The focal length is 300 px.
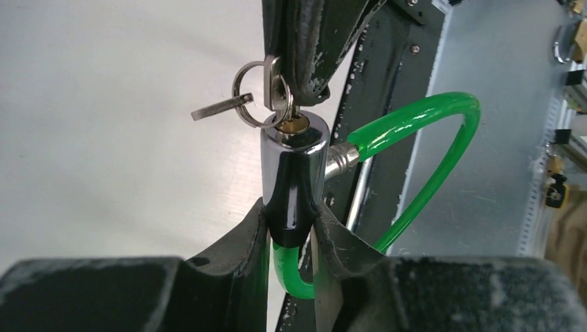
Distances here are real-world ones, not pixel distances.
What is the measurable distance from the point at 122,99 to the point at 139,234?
0.103 m

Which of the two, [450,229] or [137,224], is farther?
[450,229]

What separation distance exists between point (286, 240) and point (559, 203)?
2.231 ft

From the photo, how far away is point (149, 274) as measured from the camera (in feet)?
0.111

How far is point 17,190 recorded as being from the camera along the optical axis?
0.192m

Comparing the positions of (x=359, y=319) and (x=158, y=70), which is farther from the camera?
(x=158, y=70)

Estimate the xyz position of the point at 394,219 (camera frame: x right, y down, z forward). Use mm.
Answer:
(121, 64, 364)

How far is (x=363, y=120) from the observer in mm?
330

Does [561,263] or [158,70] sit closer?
[158,70]

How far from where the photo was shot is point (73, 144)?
20.4cm

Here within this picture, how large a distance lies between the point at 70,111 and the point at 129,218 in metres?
0.086

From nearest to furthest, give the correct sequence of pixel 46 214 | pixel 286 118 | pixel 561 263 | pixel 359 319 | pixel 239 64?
pixel 359 319
pixel 286 118
pixel 46 214
pixel 239 64
pixel 561 263

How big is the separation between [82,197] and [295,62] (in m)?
0.209

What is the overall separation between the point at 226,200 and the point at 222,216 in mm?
15

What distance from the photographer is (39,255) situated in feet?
0.656

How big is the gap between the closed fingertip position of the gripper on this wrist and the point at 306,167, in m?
0.060

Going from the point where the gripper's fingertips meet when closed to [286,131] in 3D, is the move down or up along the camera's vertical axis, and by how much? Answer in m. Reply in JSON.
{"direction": "up", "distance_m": 0.028}

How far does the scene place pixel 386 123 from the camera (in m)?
0.120

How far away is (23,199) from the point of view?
0.635ft

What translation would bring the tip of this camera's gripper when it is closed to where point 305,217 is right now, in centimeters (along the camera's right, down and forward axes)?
(0.5, 0.1, -4.0)

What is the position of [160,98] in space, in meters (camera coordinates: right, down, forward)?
(-0.104, -0.053, 0.230)

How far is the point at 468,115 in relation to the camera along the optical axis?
145 mm

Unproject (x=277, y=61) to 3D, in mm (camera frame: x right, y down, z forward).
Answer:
(-4, -27, 75)

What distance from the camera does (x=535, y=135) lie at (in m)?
0.539

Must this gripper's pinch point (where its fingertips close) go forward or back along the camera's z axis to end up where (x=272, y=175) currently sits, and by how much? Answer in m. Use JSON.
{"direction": "back", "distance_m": 0.052}

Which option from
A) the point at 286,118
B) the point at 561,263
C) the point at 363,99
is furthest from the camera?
the point at 561,263

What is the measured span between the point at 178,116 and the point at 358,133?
0.170 metres
